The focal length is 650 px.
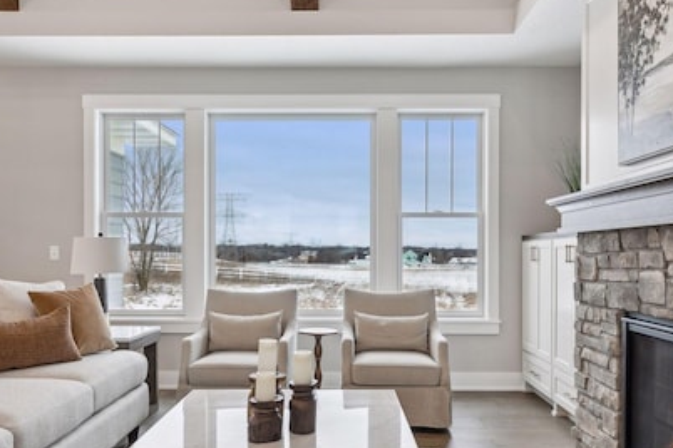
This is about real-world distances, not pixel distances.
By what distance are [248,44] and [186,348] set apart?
214 centimetres

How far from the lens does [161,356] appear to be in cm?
523

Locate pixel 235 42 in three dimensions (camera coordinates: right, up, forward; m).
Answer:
(-0.70, 1.25, 4.59)

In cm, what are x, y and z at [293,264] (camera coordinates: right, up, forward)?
(-36, -35, 546)

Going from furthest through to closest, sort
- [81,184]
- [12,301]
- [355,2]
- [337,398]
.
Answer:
[81,184] → [355,2] → [12,301] → [337,398]

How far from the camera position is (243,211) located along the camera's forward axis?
547cm

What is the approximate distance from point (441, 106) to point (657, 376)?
9.65 ft

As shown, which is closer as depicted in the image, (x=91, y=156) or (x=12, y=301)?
(x=12, y=301)

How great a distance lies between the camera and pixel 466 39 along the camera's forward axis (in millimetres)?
4515

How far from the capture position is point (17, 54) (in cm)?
493

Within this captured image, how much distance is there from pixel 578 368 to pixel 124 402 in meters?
2.50

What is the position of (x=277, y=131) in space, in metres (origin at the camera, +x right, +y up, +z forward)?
(-0.49, 0.77, 5.48)

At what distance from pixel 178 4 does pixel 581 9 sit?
2592mm

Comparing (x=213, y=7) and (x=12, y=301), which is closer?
(x=12, y=301)

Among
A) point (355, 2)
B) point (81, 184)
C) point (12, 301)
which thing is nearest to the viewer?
point (12, 301)

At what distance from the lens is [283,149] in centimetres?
548

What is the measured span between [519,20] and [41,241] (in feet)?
13.0

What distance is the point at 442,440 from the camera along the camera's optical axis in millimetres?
3675

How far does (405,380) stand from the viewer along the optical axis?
3.82m

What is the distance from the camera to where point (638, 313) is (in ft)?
9.66

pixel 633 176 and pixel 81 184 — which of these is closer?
pixel 633 176

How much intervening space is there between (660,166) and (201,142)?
359cm

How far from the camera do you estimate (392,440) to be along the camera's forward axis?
2161 millimetres
